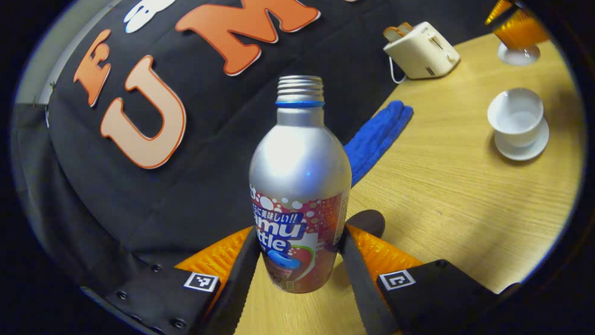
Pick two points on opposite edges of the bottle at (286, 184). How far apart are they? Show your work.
True span: about 5.3 cm
Edge pixels: (250, 184), (350, 184)
Span in the image = 350 - 250 = 100 px
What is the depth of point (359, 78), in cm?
49.7
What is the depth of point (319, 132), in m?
0.096
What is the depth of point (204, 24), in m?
0.387
